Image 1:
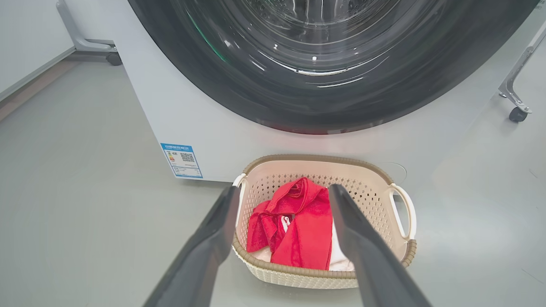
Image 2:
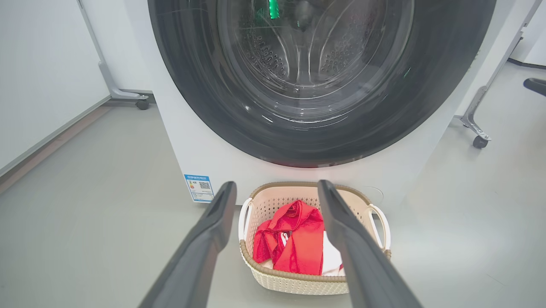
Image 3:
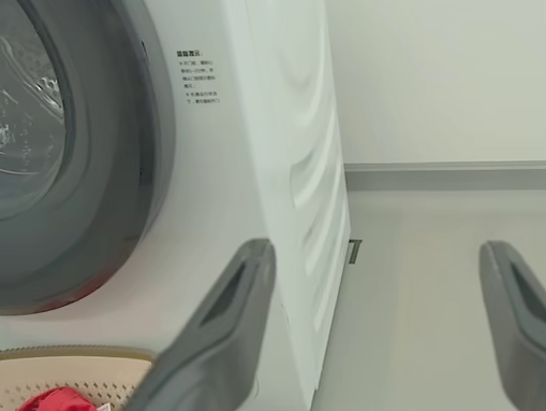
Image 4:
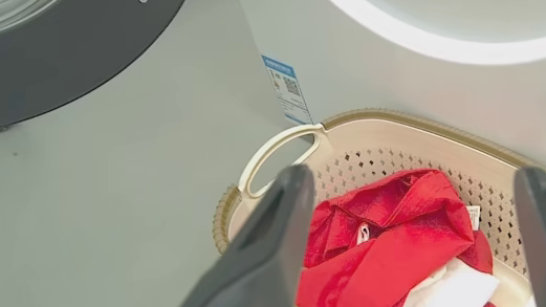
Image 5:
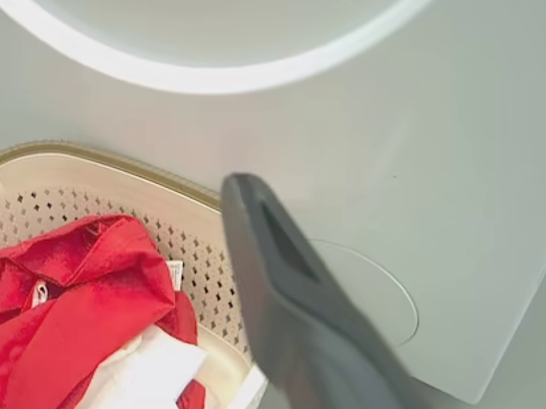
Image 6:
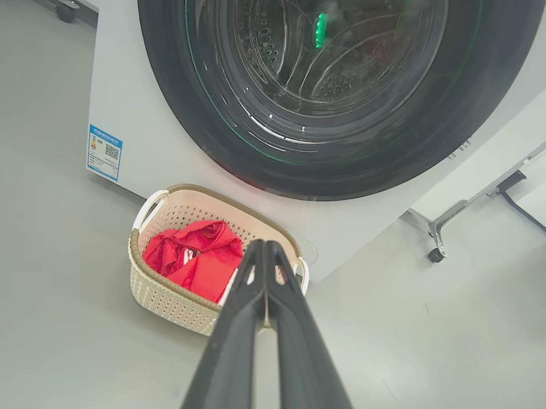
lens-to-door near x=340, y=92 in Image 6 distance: 454 millimeters
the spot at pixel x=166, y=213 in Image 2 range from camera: 547 millimeters
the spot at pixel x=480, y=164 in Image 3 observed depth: 1077 millimeters
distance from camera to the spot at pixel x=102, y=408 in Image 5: 464 millimeters
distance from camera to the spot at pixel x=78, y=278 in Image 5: 505 millimeters
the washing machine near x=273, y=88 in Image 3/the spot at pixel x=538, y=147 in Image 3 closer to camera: The washing machine near x=273, y=88 in Image 3
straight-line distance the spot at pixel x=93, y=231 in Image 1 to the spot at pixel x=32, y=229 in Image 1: 106 millimeters
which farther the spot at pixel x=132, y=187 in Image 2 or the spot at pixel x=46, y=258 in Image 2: The spot at pixel x=132, y=187 in Image 2
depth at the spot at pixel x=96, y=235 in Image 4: 746 millimeters
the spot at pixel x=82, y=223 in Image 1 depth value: 431 millimeters
